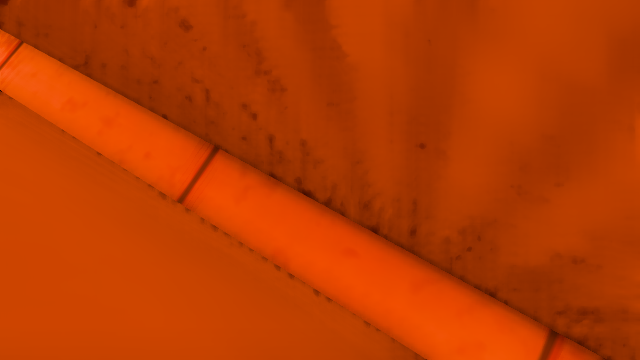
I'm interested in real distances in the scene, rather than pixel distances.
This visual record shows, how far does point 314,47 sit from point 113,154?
2.248 ft

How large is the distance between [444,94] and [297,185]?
44.8 centimetres

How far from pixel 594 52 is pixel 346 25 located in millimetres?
93

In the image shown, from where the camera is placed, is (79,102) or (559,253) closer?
(559,253)

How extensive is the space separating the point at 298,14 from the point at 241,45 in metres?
0.08

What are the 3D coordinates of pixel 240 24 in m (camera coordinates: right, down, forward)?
(-0.045, -0.089, 0.225)

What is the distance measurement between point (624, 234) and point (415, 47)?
147mm

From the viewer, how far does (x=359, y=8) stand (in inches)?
6.12

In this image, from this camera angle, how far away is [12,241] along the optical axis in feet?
0.25

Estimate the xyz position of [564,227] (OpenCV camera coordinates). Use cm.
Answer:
(14.3, 2.8, 23.0)

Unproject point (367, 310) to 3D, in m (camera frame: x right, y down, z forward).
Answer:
(0.070, 0.192, 0.580)

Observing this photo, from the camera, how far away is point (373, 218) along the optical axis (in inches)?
20.35

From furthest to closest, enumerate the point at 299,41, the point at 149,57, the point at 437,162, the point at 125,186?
the point at 149,57 > the point at 125,186 > the point at 437,162 > the point at 299,41

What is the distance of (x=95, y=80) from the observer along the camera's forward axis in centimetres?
82.3

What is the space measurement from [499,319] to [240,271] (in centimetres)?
44.1

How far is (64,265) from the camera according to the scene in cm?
7.9

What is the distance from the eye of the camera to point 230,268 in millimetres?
232

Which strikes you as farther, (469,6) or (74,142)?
(74,142)

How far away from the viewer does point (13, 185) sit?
117 millimetres

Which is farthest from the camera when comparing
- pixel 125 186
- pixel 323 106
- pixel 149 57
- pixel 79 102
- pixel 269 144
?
pixel 79 102

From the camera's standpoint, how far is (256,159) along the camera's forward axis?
0.60m

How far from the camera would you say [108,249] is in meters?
0.11

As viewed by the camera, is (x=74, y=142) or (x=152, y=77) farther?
(x=74, y=142)
